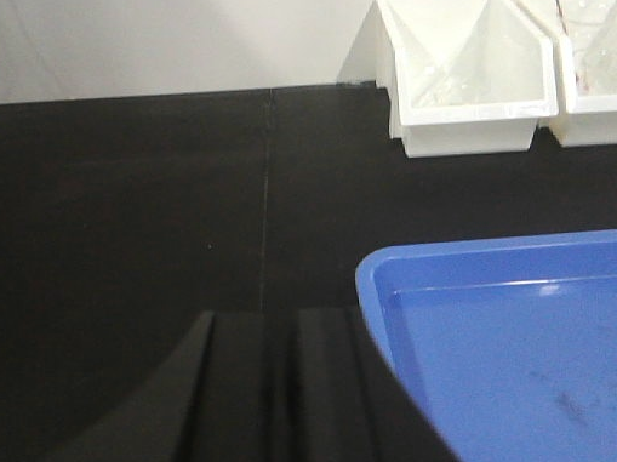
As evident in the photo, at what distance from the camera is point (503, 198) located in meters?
0.582

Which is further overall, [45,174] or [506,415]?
[45,174]

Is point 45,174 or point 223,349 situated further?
point 45,174

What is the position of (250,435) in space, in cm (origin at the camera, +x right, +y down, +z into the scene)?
(-0.8, 2.7, 8.0)

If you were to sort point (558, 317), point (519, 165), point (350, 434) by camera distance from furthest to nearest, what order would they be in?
point (519, 165)
point (558, 317)
point (350, 434)

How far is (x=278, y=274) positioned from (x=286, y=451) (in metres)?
0.434

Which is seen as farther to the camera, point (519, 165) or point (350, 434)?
point (519, 165)

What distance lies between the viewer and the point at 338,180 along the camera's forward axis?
2.040 ft

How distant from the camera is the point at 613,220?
21.43 inches

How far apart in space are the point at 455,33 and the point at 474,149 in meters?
0.197

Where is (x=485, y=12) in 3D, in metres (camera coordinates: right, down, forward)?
(0.217, -0.268, 0.734)

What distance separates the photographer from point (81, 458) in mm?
71

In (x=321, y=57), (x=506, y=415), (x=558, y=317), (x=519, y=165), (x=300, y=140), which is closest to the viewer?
(x=506, y=415)

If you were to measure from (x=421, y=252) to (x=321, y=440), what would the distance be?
412 mm

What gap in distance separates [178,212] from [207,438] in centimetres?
52.6

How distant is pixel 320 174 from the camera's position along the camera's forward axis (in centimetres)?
63.5

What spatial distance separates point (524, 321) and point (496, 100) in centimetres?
32.1

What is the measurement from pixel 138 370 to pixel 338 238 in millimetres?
208

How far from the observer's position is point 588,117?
632 millimetres

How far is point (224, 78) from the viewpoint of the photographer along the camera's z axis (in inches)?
31.52

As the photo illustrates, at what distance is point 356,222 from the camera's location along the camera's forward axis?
1.856 feet

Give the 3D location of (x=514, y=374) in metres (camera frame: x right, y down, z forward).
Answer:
(0.139, 0.097, 0.422)

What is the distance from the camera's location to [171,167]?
2.163 ft
